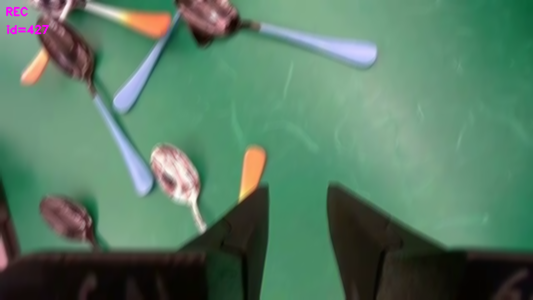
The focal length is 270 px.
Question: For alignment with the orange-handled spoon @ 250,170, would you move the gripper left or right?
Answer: Left.

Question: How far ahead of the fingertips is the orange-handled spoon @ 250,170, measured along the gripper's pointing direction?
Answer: About 10.9 cm.

